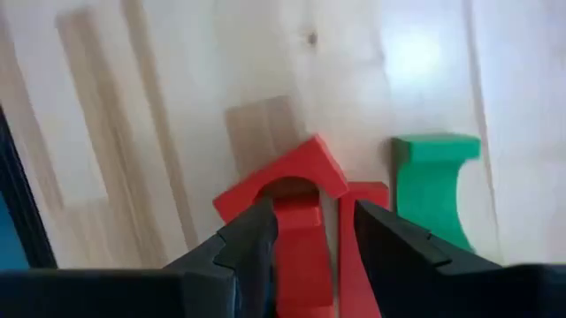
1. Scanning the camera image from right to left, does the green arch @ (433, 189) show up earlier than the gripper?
Yes
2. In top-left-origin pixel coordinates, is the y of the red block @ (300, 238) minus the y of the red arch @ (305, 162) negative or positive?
Positive
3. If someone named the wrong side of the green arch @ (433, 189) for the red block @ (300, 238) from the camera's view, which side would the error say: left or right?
Right
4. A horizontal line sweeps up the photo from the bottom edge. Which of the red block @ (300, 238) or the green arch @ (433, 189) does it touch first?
The red block
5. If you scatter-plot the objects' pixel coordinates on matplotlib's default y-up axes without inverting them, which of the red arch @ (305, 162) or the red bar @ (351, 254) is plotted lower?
The red arch
